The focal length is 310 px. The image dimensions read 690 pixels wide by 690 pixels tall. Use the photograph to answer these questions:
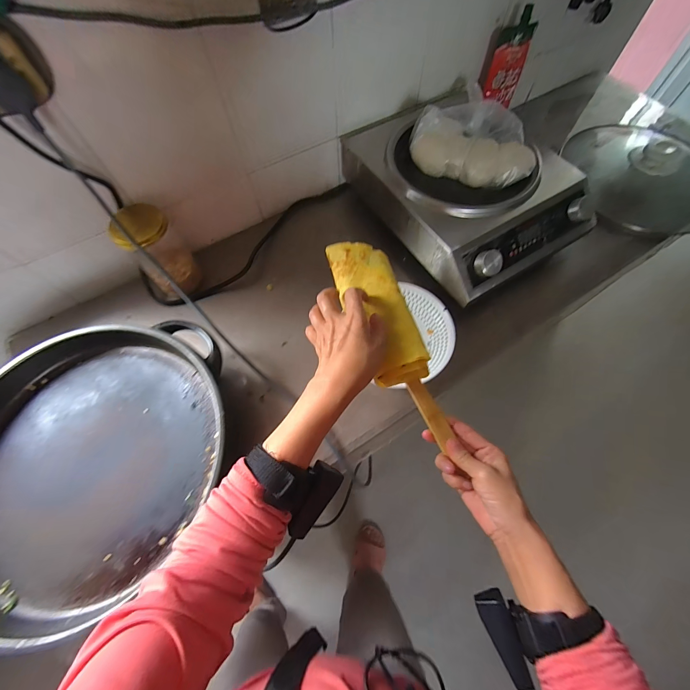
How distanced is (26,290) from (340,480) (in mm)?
626

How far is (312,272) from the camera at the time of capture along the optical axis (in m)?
0.626

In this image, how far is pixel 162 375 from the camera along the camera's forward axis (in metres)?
0.463

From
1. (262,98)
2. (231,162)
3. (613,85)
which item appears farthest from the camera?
(613,85)

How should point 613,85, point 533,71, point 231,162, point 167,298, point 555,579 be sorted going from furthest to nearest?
1. point 613,85
2. point 533,71
3. point 167,298
4. point 231,162
5. point 555,579

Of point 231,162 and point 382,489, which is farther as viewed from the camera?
point 382,489

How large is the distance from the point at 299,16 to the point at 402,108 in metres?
0.280

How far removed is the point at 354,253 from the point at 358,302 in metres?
0.115

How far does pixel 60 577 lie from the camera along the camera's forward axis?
0.361 metres

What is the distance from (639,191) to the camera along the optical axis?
70.1 cm

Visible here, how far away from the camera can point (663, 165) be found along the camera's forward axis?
0.654 m

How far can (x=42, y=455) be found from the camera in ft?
1.379

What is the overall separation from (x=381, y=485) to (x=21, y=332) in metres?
1.165

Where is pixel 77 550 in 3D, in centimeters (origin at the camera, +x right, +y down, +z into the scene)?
(-32.7, 25.1, 37.2)

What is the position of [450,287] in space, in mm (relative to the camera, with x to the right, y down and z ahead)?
(184, -101, 535)

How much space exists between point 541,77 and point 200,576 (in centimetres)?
119.0

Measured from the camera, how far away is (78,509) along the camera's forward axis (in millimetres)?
391

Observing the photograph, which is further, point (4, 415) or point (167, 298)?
point (167, 298)

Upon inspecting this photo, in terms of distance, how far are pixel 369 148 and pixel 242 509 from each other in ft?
2.039

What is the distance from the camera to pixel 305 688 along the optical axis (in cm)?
33.3

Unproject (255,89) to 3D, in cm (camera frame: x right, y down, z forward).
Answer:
(-14.2, -40.3, 48.1)

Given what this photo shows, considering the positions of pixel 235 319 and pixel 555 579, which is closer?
pixel 555 579

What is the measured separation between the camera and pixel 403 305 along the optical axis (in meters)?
0.391
